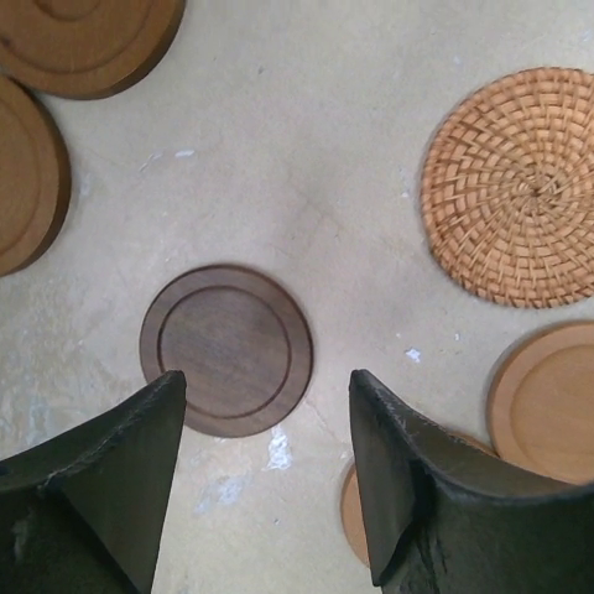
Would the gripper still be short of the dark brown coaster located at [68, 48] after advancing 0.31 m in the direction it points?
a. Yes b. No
b
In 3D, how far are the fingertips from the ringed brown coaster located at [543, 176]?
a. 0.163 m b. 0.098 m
a
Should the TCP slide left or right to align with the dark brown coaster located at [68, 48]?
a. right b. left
b
